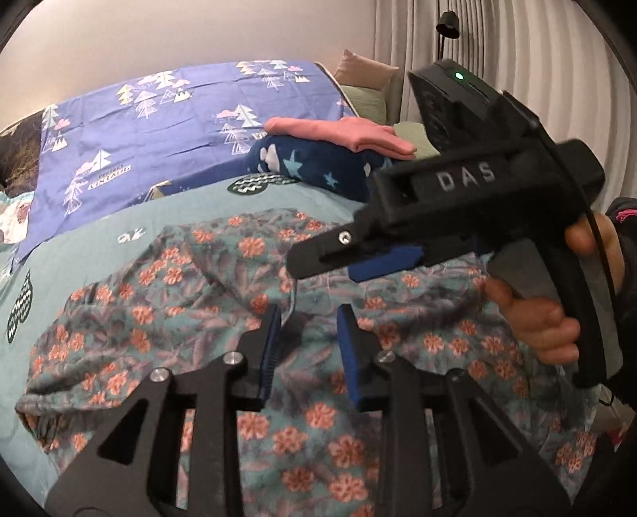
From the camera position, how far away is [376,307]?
0.634 feet

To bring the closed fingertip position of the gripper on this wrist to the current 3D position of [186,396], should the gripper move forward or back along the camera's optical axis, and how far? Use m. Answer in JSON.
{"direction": "back", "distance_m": 0.067}

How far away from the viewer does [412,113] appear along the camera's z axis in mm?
1299

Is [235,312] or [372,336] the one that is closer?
[372,336]

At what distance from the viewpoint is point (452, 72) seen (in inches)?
3.56

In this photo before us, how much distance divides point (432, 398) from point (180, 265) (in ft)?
0.805

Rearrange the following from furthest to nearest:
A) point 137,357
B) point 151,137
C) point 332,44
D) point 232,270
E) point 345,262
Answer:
point 332,44 > point 151,137 > point 232,270 > point 137,357 > point 345,262

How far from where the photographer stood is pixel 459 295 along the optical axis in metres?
0.184

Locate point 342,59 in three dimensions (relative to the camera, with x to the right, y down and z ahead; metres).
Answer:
(0.202, -1.118, 1.094)

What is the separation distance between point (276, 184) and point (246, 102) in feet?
2.344

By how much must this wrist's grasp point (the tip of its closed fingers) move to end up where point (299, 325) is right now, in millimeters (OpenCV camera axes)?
(-6, 17, 35)

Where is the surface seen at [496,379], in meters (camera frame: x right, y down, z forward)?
(0.139, 0.095, 0.122)

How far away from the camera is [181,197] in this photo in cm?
39.0

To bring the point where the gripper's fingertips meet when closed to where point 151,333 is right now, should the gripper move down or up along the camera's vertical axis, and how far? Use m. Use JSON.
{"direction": "down", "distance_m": 0.031}

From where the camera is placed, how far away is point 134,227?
0.993 feet

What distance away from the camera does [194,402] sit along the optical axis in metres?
0.065

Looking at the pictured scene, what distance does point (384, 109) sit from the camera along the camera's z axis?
1336 millimetres

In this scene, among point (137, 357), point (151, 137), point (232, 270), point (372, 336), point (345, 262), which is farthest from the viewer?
point (151, 137)

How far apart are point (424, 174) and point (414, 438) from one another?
0.265 feet

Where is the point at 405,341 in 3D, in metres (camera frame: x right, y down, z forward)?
(0.073, 0.067, 0.164)

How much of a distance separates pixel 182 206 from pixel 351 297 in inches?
11.94

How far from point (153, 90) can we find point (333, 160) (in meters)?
0.990

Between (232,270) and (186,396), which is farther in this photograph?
(232,270)

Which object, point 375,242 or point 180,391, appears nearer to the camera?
point 180,391

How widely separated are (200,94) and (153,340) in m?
1.048

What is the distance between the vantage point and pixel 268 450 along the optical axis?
10.1 centimetres

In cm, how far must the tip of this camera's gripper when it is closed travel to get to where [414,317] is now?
9.2
